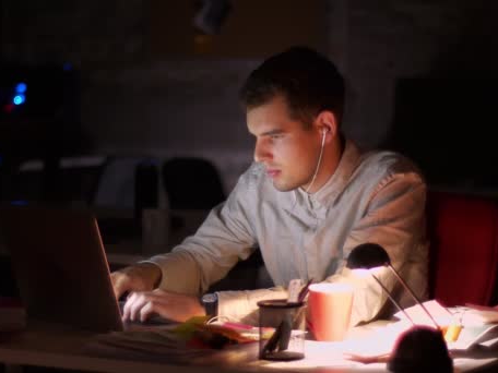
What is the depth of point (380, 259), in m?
2.045
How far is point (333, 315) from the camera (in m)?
2.189
